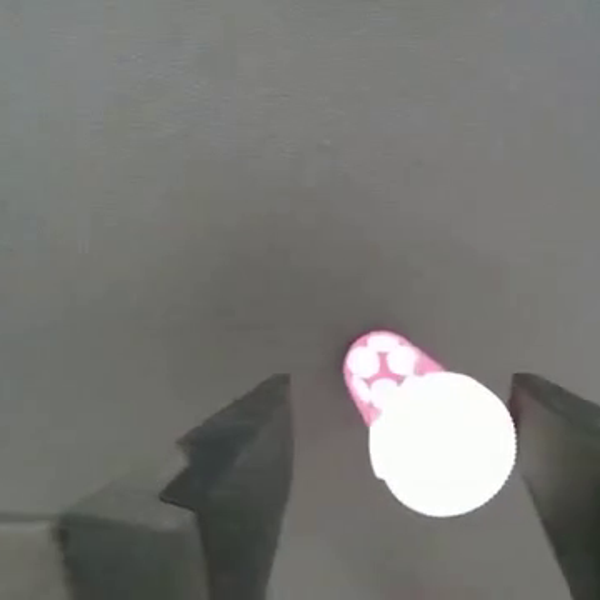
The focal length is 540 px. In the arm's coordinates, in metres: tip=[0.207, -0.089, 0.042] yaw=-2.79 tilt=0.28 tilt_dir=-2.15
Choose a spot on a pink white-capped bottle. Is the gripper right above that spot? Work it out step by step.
Pink white-capped bottle: at (419, 424)
Spot straight below the gripper: (397, 399)
Error right in the image ≈ 0.001 m
Error up in the image ≈ -0.003 m
Image right, in the arm's axes = (cos(yaw), sin(yaw)) = (cos(-2.79), sin(-2.79)) = (-0.939, -0.344)
Image up, in the arm's axes = (-sin(yaw), cos(yaw)) = (0.344, -0.939)
Move = error right × image right + error up × image up = 0.001 × (-0.939, -0.344) + (-0.003) × (0.344, -0.939) = (-0.002, 0.002) m
Goal = tip + move = (0.207, -0.089) + (-0.002, 0.002) = (0.205, -0.087) m
Distance to move = √((-0.002)² + 0.002²) = 0.003 m
Lined up (within 0.02 m)? 0.003 < 0.02, so yes
